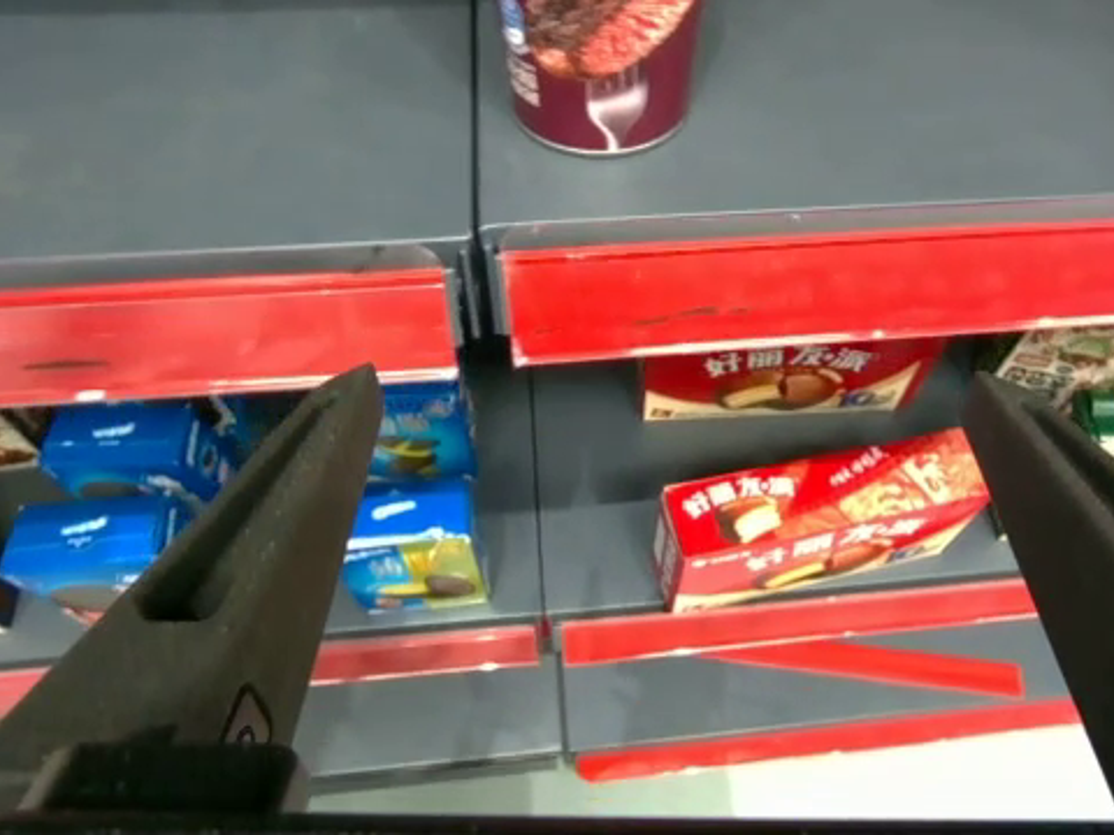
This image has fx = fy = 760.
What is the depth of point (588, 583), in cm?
54.7
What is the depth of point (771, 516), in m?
0.475
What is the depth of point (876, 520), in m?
0.489
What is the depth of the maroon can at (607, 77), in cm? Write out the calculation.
Real size ≈ 5.8 cm
Edges: (511, 77), (690, 77)
Size in the image = 690 - 511 = 179 px
Distance from the camera = focal length × real size / size in the image = 760 × 5.8 / 179 = 24.6 cm
